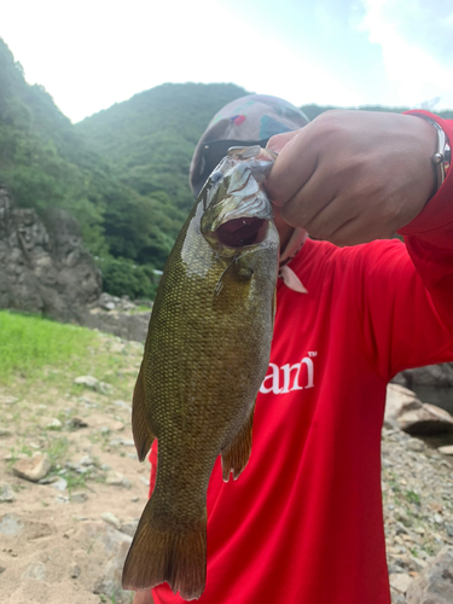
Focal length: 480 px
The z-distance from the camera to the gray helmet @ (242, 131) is 77.6 cm.
